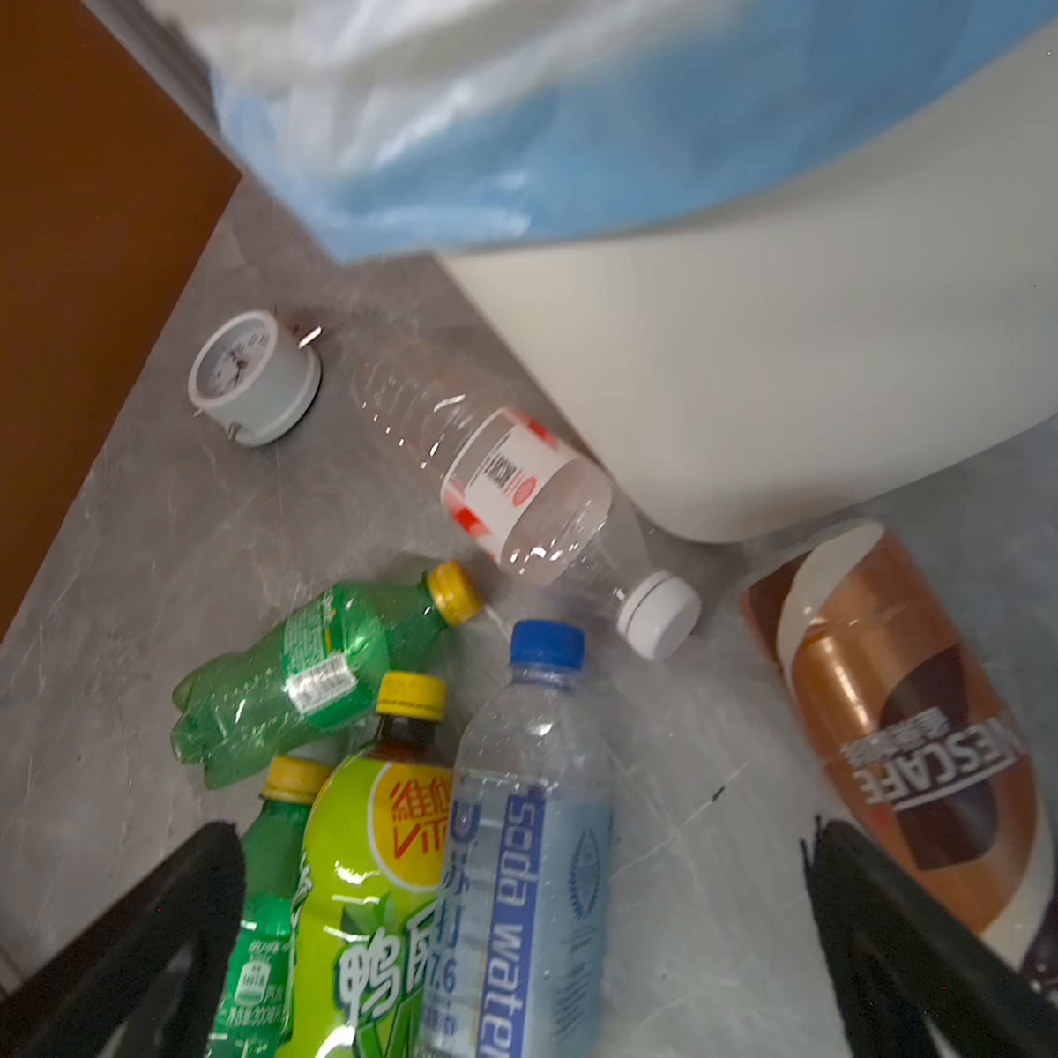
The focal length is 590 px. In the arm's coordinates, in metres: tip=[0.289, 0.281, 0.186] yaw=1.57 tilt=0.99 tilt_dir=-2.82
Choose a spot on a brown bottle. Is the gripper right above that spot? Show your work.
Brown bottle: pixel (915, 750)
Going straight down, the gripper lands at: (710, 831)
Error right in the image ≈ 0.070 m
Error up in the image ≈ 0.020 m
Image right, in the arm's axes = (cos(yaw), sin(yaw)) = (cos(1.57), sin(1.57)) = (0.001, 1.000)
Image up, in the arm's axes = (-sin(yaw), cos(yaw)) = (-1.000, 0.001)
Move = error right · image right + error up · image up = 0.070 · (0.001, 1.000) + 0.020 · (-1.000, 0.001) = (-0.020, 0.070) m
New position = tip + move = (0.289, 0.281) + (-0.020, 0.070) = (0.269, 0.351) m
Distance to move = √((-0.020)² + 0.070²) = 0.073 m
Lined up (within 0.02 m)? 0.073 ≥ 0.02, so no
